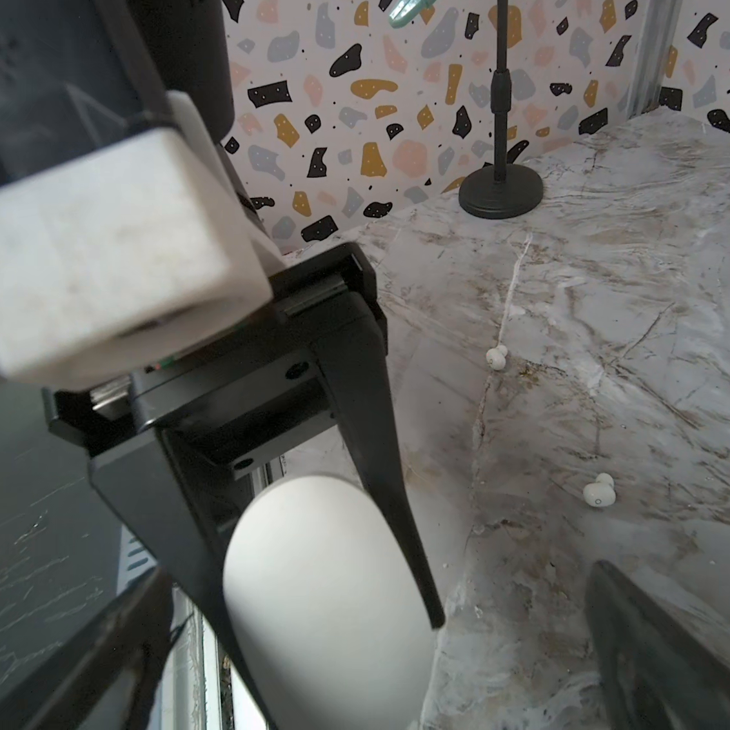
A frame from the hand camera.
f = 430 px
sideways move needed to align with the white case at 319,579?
Left by 0.6 inches.
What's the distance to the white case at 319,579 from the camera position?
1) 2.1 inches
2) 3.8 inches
2) 3.8 inches
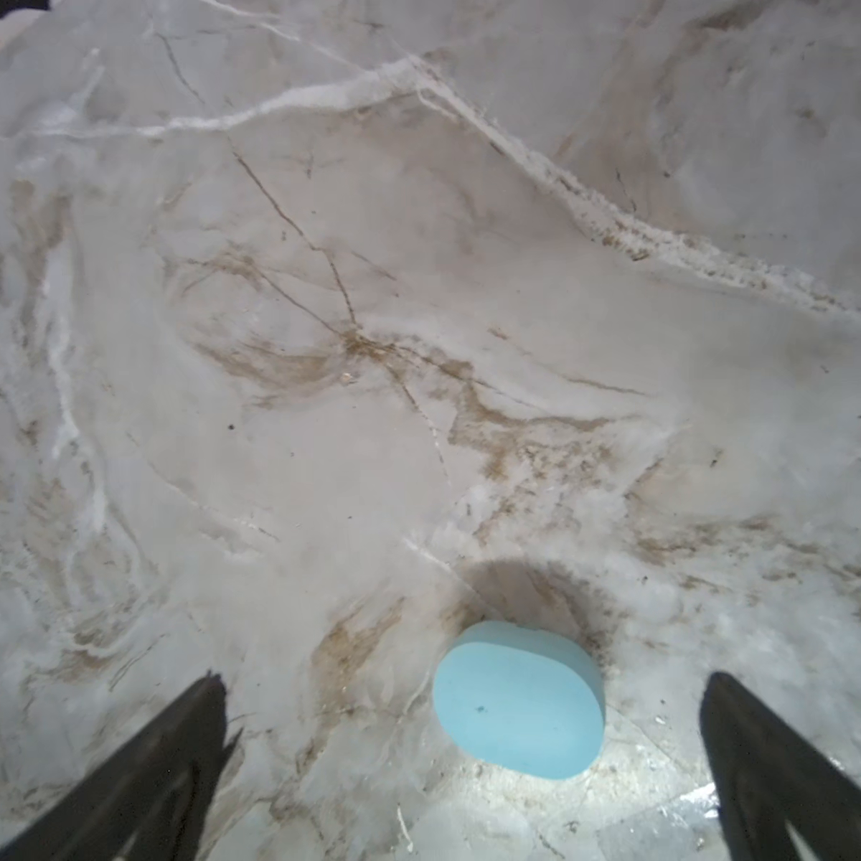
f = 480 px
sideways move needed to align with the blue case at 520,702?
Right by 0.7 inches.
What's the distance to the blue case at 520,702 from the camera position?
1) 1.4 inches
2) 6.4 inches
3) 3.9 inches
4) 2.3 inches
2) 6.4 inches
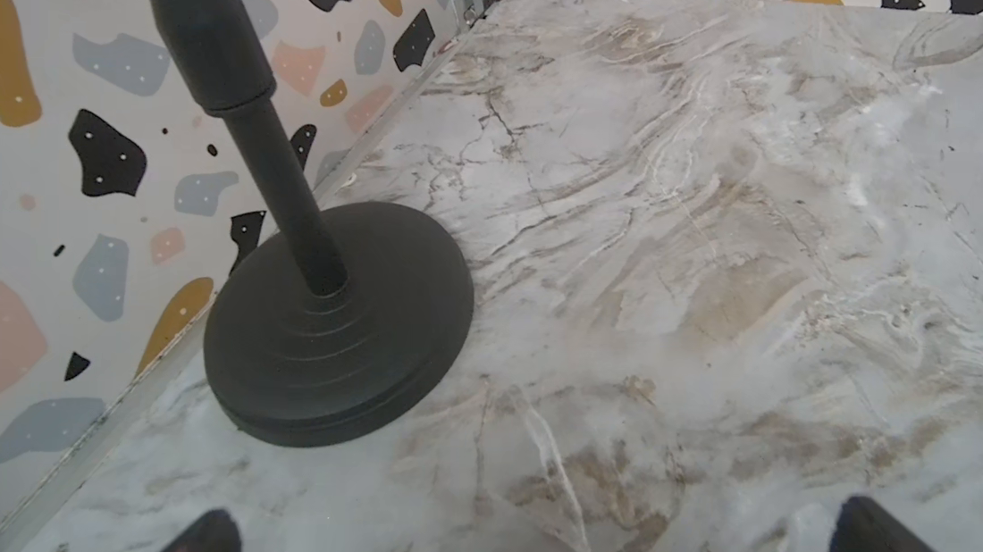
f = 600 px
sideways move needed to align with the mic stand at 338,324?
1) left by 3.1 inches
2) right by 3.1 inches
1) left by 3.1 inches
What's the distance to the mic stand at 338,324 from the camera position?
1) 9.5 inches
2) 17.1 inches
1) 9.5 inches
